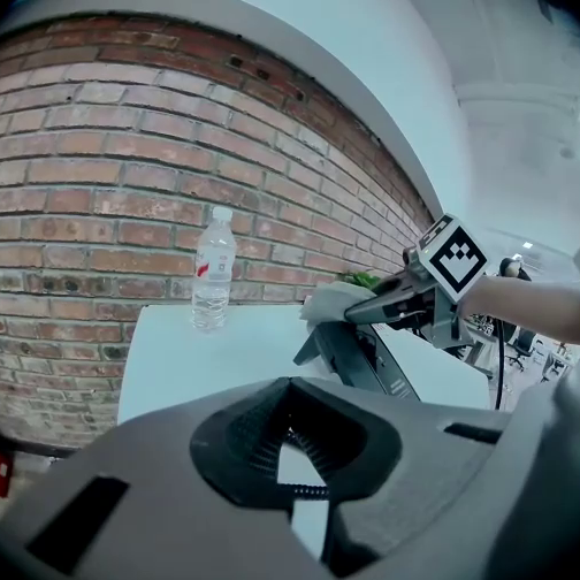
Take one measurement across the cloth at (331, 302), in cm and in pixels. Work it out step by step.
Real span ~ 11.4 cm
Edge pixels: (300, 311), (371, 292)
Span in the image = sqrt((371 - 300)**2 + (311 - 292)**2) = 73 px
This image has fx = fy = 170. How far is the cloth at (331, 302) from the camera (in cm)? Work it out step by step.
Depth = focal length * real span / span in the image = 170 * 11.4 / 73 = 26.5 cm
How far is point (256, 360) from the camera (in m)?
0.280
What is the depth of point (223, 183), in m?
0.342
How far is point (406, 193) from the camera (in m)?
0.752
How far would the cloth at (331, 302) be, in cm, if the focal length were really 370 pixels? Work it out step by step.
Depth = focal length * real span / span in the image = 370 * 11.4 / 73 = 57.8 cm
